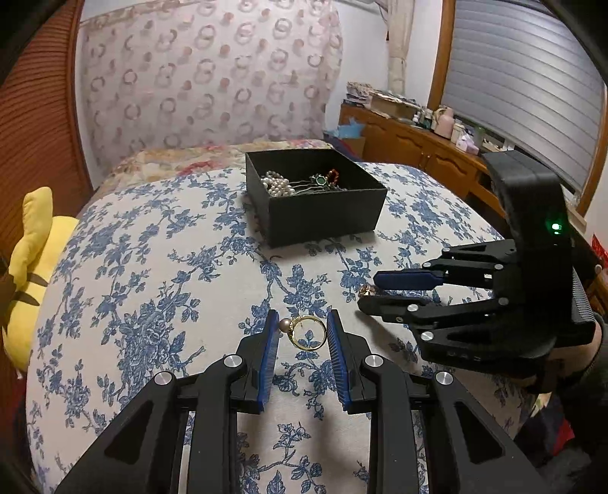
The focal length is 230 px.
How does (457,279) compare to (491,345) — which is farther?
(457,279)

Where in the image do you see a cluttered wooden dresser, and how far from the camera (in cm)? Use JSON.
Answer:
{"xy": [410, 141], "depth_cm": 138.7}

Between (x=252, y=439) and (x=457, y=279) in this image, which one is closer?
(x=252, y=439)

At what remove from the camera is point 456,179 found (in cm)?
114.7

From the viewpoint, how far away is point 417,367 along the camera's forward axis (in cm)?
15.0

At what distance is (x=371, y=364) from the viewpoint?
0.242 feet

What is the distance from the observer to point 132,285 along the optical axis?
0.174m

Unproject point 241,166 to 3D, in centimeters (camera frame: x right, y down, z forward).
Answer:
(-30.5, -45.0, 105.1)

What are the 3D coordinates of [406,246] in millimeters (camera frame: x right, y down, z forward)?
(120, -14, 255)

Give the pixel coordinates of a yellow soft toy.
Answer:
[34,243]

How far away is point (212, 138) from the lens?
1.753 meters

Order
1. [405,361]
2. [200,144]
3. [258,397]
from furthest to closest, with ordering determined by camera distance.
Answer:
[200,144]
[405,361]
[258,397]

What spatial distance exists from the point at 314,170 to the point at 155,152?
1256 millimetres

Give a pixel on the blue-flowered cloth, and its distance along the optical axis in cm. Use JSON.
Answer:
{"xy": [152, 285], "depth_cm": 17.8}

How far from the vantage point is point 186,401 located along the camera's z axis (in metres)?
0.061

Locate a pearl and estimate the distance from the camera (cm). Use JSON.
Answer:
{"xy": [309, 334], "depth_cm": 16.6}

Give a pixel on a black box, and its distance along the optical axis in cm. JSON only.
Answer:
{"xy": [323, 213], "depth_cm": 22.1}

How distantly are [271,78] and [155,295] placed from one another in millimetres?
2116

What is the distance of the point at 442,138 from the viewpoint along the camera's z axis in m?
1.303

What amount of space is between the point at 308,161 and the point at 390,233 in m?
0.148

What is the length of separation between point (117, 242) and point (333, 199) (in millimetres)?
250

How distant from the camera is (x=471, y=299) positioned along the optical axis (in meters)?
0.204
